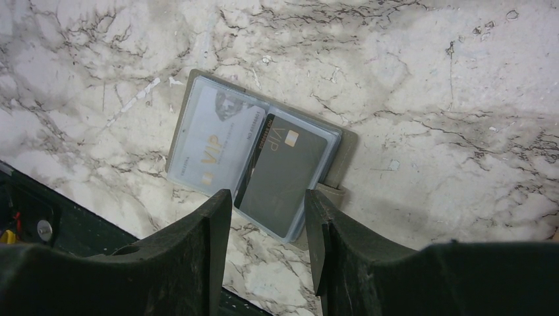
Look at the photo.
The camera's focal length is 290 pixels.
I'm about to grab the pale VIP card at (x=208, y=164). How wide is it? Answer in inches. A rough figure will do. Say it as you would aloud. -> Two inches.
Along its longest axis, how long is the pale VIP card at (x=208, y=164)? Answer in inches. A rough figure will do. Say it as you would aloud. -> Three inches.
From the camera, how far is the dark grey VIP card at (x=290, y=148)? Answer in inches. A rough figure will do. Say it as you would aloud. -> Nine inches.
